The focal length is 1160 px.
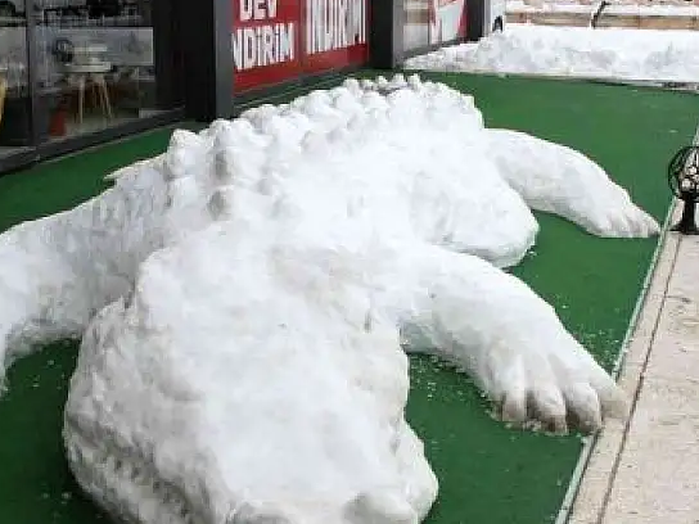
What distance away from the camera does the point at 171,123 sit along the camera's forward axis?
1002 cm

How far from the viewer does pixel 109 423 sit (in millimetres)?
2648

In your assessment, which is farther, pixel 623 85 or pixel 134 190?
pixel 623 85

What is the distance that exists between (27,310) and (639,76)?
1302 centimetres

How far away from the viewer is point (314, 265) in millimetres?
3058

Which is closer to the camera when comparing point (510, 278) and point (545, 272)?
point (510, 278)

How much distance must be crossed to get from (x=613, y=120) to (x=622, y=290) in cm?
618

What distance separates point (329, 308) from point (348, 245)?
2.30 feet

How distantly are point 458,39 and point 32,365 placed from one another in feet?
50.7

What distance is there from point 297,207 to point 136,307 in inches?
32.7

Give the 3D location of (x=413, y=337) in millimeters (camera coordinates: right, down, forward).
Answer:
(223, 264, 4058)

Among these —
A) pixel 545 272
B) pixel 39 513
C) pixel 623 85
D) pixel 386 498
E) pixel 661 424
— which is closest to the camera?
pixel 386 498

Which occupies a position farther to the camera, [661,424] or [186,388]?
[661,424]

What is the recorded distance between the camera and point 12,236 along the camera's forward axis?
4412 millimetres

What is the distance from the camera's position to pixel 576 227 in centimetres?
634

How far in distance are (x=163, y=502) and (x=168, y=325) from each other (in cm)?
45

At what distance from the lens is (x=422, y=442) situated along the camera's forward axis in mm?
3343

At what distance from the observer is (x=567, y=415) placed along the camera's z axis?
3645 millimetres

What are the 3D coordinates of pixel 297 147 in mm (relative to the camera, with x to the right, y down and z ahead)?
(-198, -436, 4420)

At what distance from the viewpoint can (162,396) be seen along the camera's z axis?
2530mm

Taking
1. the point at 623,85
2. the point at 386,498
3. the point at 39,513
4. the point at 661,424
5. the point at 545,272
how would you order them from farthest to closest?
the point at 623,85 → the point at 545,272 → the point at 661,424 → the point at 39,513 → the point at 386,498

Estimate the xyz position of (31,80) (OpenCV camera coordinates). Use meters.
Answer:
(-2.22, -1.27, 8.11)

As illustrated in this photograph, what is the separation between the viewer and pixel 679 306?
5127 millimetres
